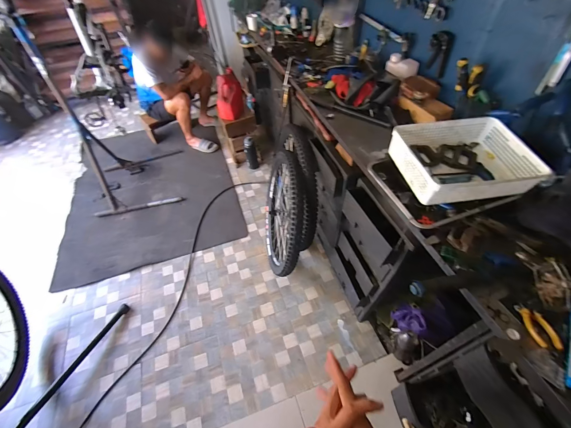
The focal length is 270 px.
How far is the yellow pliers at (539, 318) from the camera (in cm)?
60.1
